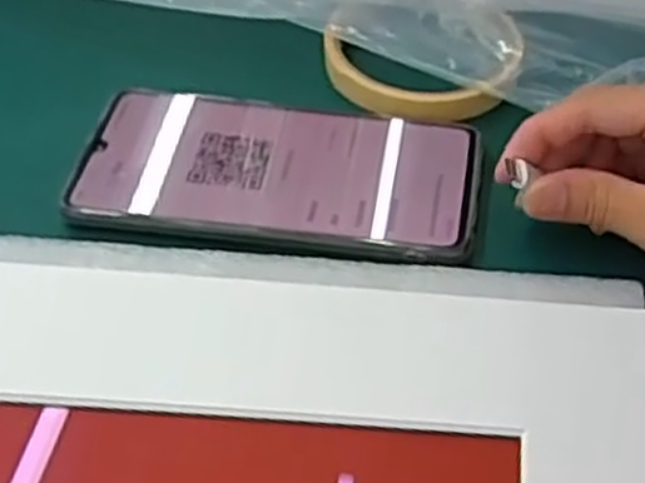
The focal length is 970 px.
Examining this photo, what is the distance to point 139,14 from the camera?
436 mm

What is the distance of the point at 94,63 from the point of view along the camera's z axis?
43.9 centimetres

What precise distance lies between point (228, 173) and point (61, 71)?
0.368 ft

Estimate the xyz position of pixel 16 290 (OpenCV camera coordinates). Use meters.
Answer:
(-0.090, 0.015, 0.313)

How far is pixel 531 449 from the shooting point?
0.265 m

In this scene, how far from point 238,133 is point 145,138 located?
0.034 meters

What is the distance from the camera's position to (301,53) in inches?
16.14

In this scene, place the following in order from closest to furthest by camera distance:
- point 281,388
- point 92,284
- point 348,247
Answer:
point 281,388 → point 92,284 → point 348,247

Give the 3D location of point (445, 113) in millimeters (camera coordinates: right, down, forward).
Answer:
(51, -53, 397)

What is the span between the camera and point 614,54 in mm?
420

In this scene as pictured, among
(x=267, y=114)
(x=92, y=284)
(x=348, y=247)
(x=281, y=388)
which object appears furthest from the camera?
(x=267, y=114)

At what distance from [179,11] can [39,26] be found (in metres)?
0.067

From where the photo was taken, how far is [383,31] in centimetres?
41.1

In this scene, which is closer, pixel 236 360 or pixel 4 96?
pixel 236 360

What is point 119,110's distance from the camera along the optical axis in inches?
15.85

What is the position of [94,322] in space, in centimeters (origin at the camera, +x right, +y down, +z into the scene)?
(-6.5, 2.4, 30.3)

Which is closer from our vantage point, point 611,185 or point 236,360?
point 236,360

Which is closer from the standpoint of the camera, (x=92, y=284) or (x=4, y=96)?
(x=92, y=284)

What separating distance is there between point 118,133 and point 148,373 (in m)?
0.133

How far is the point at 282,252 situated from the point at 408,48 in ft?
0.355

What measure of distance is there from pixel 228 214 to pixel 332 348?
0.294ft

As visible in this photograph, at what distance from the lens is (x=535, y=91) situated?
391 millimetres

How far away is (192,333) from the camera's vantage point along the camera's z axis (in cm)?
29.7
